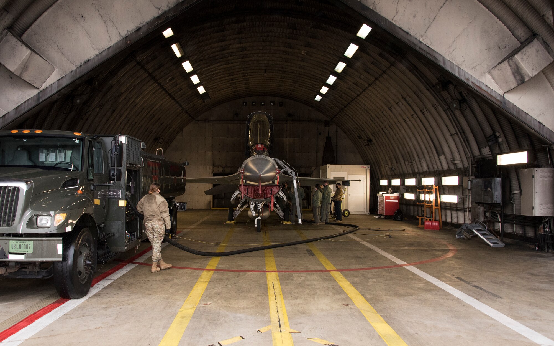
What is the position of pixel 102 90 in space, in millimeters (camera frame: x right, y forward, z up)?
(-6003, 12422, 2846)

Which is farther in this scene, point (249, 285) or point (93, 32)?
point (93, 32)

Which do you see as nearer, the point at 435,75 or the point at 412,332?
the point at 412,332

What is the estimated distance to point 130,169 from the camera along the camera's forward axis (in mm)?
7426

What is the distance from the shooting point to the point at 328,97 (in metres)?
20.5

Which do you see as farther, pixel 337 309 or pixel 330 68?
pixel 330 68

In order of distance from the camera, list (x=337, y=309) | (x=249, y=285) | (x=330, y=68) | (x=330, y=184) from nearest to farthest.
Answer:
(x=337, y=309)
(x=249, y=285)
(x=330, y=68)
(x=330, y=184)

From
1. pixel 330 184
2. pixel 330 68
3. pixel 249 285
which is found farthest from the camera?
pixel 330 184

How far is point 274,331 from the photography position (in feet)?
13.7

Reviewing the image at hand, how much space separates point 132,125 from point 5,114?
8.82 meters

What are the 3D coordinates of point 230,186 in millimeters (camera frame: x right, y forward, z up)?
(-2095, 16078, -618)

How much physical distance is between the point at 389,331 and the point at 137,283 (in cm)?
427

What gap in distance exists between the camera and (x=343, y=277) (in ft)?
22.2

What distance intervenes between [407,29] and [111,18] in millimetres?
7121

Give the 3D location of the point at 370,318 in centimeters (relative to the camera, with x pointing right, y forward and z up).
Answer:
(120, 463, -187)

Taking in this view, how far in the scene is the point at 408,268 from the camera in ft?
25.0

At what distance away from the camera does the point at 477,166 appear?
12.2 metres

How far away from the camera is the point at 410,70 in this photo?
12523 millimetres

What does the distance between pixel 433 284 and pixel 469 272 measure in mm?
1404

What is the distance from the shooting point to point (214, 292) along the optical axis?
5730mm

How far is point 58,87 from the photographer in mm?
8375

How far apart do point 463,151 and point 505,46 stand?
17.2 feet

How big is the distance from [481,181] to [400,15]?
5910 millimetres
